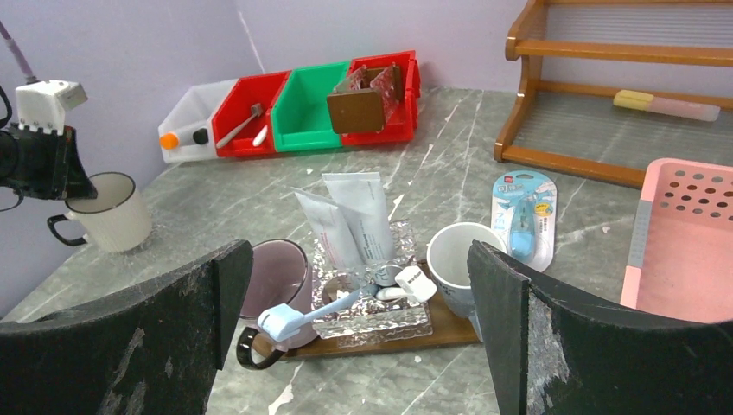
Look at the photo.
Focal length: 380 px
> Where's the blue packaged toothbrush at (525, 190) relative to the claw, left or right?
right
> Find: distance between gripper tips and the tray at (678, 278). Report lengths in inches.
15.6
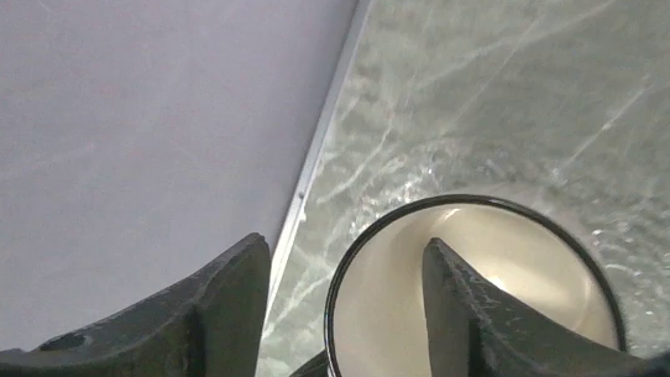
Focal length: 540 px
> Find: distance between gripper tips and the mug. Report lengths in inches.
2.0
